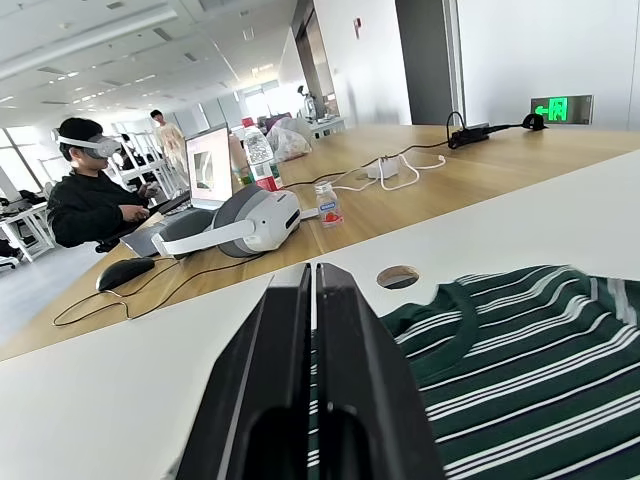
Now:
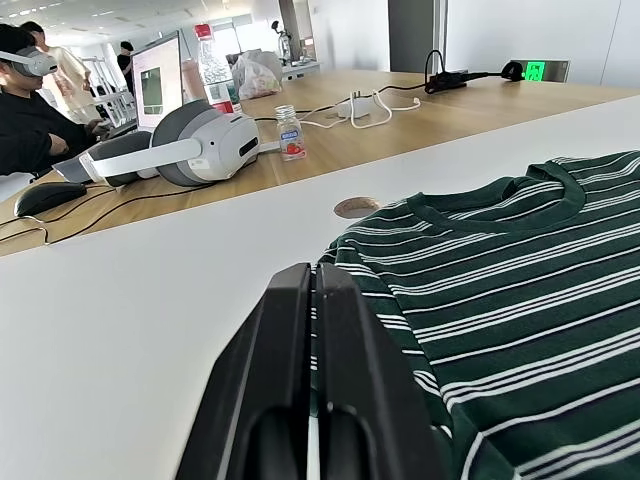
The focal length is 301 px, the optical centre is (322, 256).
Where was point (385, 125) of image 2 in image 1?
[413, 186]
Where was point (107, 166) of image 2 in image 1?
[176, 246]
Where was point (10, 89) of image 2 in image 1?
[82, 170]
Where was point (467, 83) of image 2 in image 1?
[489, 135]
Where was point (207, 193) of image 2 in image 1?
[259, 264]
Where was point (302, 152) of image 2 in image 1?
[340, 219]
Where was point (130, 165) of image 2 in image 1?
[195, 244]
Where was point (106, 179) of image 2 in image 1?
[173, 256]
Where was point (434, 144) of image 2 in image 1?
[463, 205]
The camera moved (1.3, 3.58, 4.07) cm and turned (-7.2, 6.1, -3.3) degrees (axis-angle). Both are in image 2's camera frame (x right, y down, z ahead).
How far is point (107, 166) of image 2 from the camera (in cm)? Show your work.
Match in image 1: (176, 246)
Lens distortion: small
Corrected for the turn = (176, 246) rotated by (7.2, -6.1, 3.3) degrees = (134, 196)
Shift in y = 196 - 166 = 30 px
Pixels from centre = 196 - 256 = -60 px
Depth = (focal length * move down - pixels from centre * move ahead) / shift = (301 * 3.58 - (-60) * 4.07) / 30 = (1077.58 - (-244.2)) / 30 = 1321.78 / 30 = 44.1 cm
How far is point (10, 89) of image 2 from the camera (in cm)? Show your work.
Match in image 1: (82, 170)
Lens distortion: too large to triangulate
Depth by eye ~ 105.4 cm
